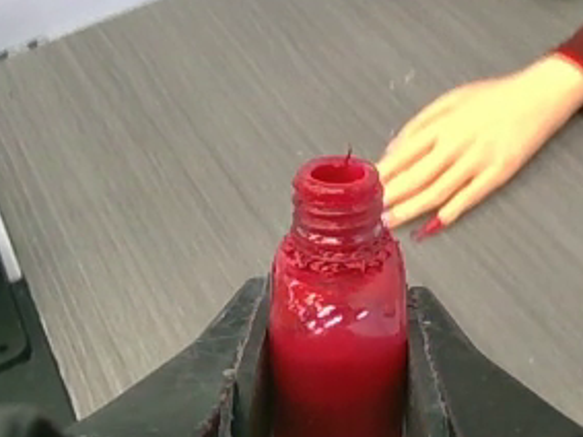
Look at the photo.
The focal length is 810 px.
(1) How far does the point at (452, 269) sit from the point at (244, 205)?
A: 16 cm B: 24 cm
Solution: A
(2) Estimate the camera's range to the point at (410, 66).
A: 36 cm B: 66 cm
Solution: B
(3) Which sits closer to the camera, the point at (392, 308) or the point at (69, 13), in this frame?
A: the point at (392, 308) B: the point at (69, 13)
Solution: A
